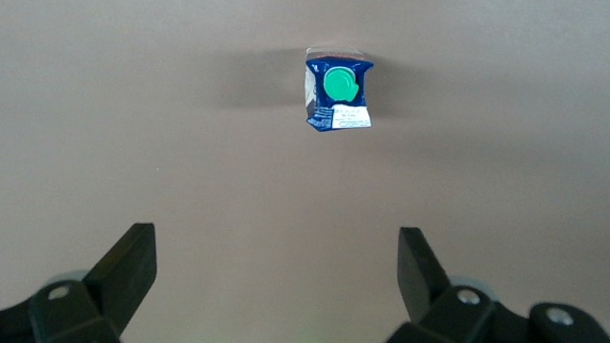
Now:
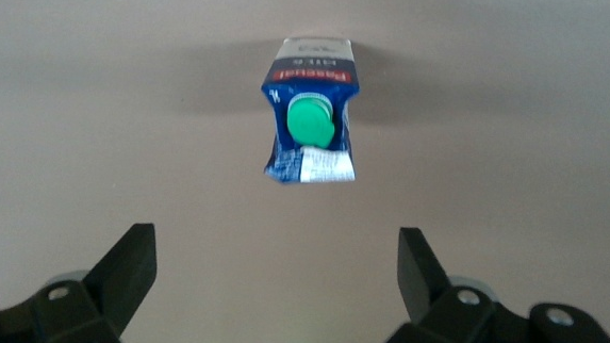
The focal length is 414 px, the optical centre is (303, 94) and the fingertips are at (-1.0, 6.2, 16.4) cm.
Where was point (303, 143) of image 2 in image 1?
[335, 99]
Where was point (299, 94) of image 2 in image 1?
[332, 67]
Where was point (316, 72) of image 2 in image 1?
[342, 55]
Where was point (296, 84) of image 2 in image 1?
[329, 61]
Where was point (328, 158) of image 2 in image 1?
[352, 112]
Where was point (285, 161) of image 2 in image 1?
[321, 114]
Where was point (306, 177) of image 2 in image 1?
[336, 125]
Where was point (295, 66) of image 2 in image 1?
[325, 54]
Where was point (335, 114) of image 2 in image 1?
[358, 79]
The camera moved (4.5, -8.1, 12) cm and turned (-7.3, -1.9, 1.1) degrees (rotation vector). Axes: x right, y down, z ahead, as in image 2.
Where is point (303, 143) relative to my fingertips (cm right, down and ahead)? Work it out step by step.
Same point in image 1: (335, 99)
Lens distortion: small
With the camera's turn undone = (335, 99) rotated by (7.3, 1.9, -1.1) degrees = (349, 45)
Shift in y = 45 - 143 = -98 px
Pixels from centre = 45 - 94 = -49 px
Depth = (focal length × move down - pixels from centre × move ahead) / shift = (414 × (-8.1) - (-49) × 12) / (-98) = (-3353.4 - (-588)) / (-98) = -2765.4 / (-98) = 28.2 cm
Right of the camera = (x - centre x) × depth / focal length = (303 - 303) × 28.2 / 414 = 0.0 cm
Down from the camera = (y - centre y) × depth / focal length = (143 - 94) × 28.2 / 414 = 3.3 cm
From the fingertips = (right, down, depth) - fingertips = (0.0, 3.3, 28.2) - (-1.0, 6.2, 16.4) = (1.0, -2.9, 11.8) cm
Between the fingers? no
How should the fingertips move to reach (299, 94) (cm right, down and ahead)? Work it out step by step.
Same point in image 1: (332, 67)
Lens distortion: small
With the camera's turn undone = (332, 67) rotated by (7.3, 1.9, -1.1) degrees = (345, 12)
Shift in y = 12 - 94 = -82 px
Pixels from centre = 12 - 94 = -82 px
Depth = (focal length × move down - pixels from centre × move ahead) / shift = (414 × (-8.1) - (-82) × 12) / (-82) = (-3353.4 - (-984)) / (-82) = -2369.4 / (-82) = 28.9 cm
Right of the camera = (x - centre x) × depth / focal length = (299 - 303) × 28.9 / 414 = -0.3 cm
Down from the camera = (y - centre y) × depth / focal length = (94 - 94) × 28.9 / 414 = 0.0 cm
From the fingertips = (right, down, depth) - fingertips = (-0.3, 0.0, 28.9) - (-1.0, 6.2, 16.4) = (0.7, -6.2, 12.5) cm
Between the fingers? no
